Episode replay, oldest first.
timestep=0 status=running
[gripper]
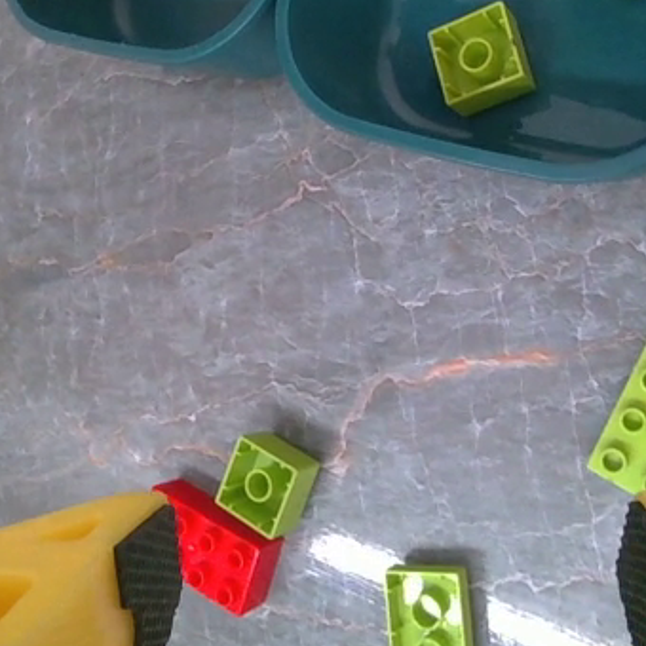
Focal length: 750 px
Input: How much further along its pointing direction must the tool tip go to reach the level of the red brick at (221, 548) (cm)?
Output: about 16.1 cm
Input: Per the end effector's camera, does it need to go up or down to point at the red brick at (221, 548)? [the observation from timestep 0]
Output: down
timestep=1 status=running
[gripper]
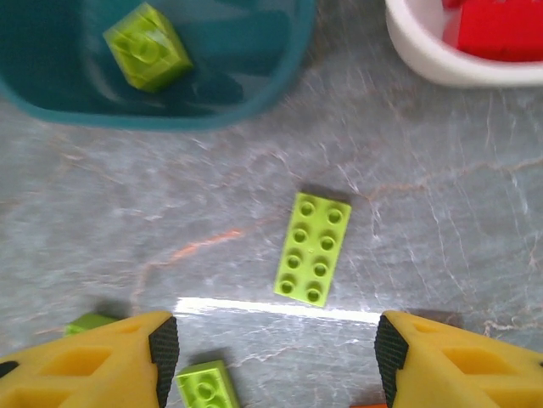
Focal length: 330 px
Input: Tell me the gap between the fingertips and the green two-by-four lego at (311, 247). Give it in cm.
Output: about 10.1 cm
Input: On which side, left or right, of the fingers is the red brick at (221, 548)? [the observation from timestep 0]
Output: left
